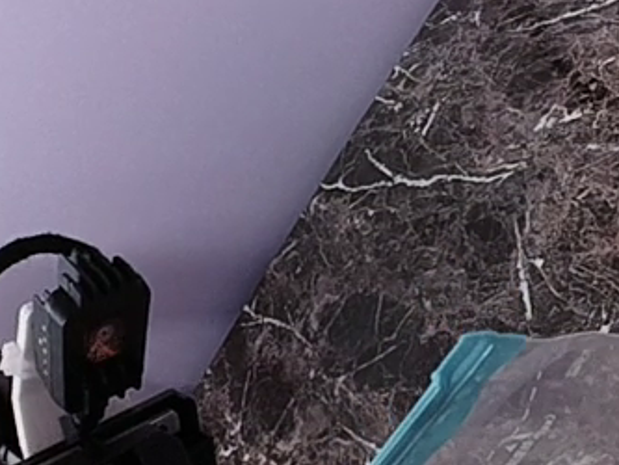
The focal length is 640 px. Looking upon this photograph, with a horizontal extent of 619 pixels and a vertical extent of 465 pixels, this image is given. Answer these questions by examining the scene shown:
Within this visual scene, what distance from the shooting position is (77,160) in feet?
2.12

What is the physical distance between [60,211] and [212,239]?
0.17 m

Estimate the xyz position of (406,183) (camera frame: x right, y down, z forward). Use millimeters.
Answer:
(89, -45, 581)

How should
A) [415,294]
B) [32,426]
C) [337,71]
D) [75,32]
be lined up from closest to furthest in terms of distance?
1. [32,426]
2. [415,294]
3. [75,32]
4. [337,71]

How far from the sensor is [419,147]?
1.944 feet

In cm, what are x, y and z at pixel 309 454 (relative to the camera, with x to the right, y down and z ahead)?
(-0.3, 17.9, 49.5)

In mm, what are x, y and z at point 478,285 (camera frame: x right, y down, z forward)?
(120, 38, 441)

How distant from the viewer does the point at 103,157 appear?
65.5cm

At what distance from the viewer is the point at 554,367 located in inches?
13.87

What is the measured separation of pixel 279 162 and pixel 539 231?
38.0cm

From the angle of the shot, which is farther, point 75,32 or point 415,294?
point 75,32

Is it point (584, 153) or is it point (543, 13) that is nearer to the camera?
point (584, 153)

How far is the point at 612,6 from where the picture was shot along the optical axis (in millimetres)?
468

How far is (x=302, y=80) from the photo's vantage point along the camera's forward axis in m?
0.73

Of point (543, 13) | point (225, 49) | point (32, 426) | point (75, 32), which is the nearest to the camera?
point (32, 426)

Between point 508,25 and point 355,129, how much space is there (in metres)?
0.24

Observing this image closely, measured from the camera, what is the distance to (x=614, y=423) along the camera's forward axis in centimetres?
30.4

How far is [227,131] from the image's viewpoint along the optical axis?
2.308 ft

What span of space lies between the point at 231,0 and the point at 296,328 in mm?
362

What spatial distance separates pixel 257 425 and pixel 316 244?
7.56 inches

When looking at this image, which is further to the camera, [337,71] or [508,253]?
[337,71]

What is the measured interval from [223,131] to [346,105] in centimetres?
15.5

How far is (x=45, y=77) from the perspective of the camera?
614mm
